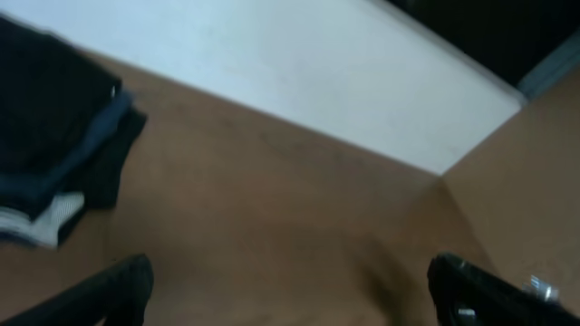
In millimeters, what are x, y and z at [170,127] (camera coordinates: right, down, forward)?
(-249, -75, 601)

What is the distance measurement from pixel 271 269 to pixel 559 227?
78.3cm

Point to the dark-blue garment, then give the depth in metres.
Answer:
(46, 181), 0.336 metres

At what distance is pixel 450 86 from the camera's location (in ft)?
2.717

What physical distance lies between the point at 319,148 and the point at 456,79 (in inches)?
16.77

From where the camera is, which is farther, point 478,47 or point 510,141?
point 510,141

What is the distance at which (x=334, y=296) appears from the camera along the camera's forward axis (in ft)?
1.749

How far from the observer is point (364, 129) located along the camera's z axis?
900 mm

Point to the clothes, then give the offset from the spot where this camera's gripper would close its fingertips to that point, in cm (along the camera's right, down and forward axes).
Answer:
(45, 91), offset (-30.7, -12.5, 26.8)

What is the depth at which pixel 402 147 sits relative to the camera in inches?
38.84

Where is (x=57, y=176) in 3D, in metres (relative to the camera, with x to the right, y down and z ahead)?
(-0.281, 0.015, 0.348)

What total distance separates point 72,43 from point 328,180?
64.6 cm

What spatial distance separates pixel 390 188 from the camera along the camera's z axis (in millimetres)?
890

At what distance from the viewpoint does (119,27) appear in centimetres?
60.0

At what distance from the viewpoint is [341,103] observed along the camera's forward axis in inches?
32.23

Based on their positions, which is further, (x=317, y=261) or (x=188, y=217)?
(x=317, y=261)

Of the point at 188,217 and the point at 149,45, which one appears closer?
the point at 188,217

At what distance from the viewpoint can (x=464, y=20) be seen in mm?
734

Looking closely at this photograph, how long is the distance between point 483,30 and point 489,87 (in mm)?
172
